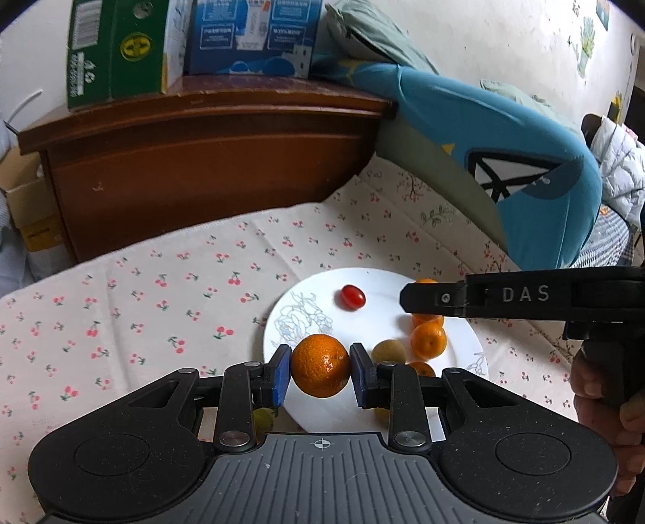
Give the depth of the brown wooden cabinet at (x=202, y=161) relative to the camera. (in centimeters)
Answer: approximately 32.2 cm
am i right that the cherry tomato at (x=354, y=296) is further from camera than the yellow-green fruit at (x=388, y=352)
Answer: yes
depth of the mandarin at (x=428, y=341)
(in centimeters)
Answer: approximately 24.2 cm
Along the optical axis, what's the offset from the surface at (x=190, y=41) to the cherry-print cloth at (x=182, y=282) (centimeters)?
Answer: approximately -11.5 cm
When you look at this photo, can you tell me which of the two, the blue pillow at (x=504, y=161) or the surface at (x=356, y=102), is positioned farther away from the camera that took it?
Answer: the surface at (x=356, y=102)
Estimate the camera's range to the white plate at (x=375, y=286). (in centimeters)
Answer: approximately 31.3 cm
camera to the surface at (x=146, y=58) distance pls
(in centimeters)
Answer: approximately 20.0 cm
